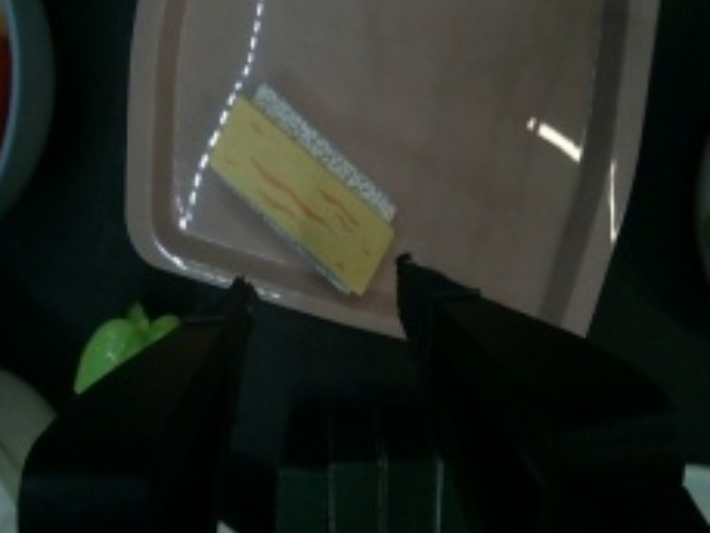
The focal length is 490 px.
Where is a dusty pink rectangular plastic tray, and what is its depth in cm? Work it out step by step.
Position in the image: (506, 82)
Edge pixels: (133, 36), (632, 161)
Span in the image = √((632 - 133)² + (161 - 36)²) = 514 px
True span ≈ 24.1 cm
Distance from the camera = focal length × true span / span in the image = 490 × 24.1 / 514 = 23.0 cm
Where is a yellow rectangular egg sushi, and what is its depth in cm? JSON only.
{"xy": [305, 187], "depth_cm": 21.6}
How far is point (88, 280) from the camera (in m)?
0.25
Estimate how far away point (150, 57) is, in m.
0.23
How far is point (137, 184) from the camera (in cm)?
23.9
